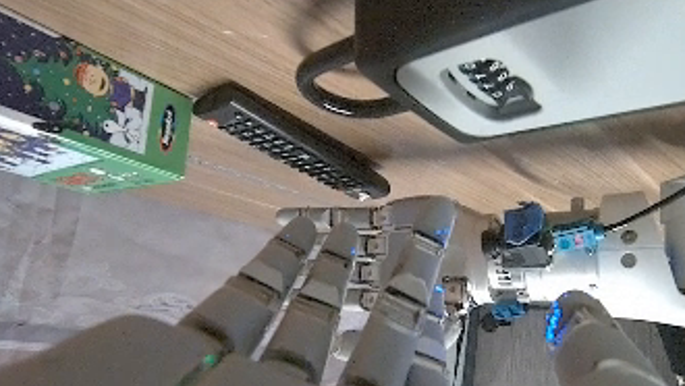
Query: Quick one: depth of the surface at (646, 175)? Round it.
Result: It's 0.36 m away.
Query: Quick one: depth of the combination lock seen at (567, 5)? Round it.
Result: It's 0.14 m away.
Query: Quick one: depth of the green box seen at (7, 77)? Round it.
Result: It's 0.27 m away.
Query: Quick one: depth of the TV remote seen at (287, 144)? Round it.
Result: It's 0.35 m away.
